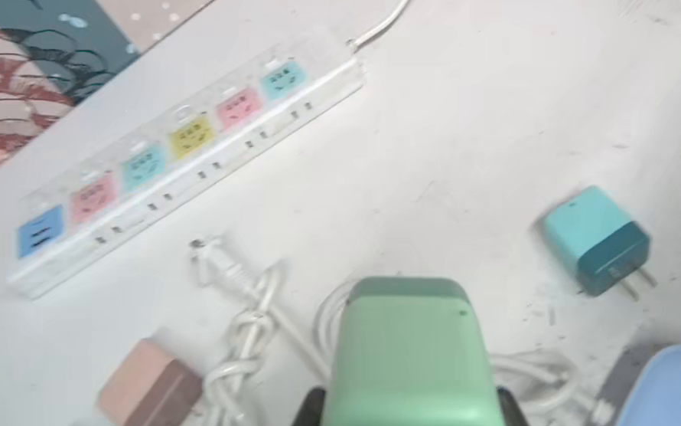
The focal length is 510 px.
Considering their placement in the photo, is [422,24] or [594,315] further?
[422,24]

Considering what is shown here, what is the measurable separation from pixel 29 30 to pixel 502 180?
501 mm

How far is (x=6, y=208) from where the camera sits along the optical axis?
1.689ft

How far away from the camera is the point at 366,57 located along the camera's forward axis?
462mm

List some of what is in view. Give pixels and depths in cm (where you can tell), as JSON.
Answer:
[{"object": "knotted white cable", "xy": [243, 345]}, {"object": "mint-green USB charger plug", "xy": [408, 345], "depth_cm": 8.8}]

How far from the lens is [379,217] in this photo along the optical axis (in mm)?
367

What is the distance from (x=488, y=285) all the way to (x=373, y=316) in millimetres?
232

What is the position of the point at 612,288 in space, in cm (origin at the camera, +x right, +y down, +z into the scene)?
(15.5, 3.9, 28.5)

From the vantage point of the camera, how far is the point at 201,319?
0.377 m

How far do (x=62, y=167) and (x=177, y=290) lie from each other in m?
0.210

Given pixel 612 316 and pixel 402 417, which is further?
pixel 612 316

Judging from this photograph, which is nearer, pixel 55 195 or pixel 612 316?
pixel 612 316

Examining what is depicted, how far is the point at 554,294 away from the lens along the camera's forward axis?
0.295 meters

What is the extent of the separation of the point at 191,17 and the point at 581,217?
1.765 ft

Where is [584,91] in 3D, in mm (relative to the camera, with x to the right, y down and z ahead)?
(183, -84, 358)

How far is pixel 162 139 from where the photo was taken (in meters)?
0.444

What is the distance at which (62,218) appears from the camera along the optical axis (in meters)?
0.431

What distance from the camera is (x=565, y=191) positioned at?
32.4 centimetres
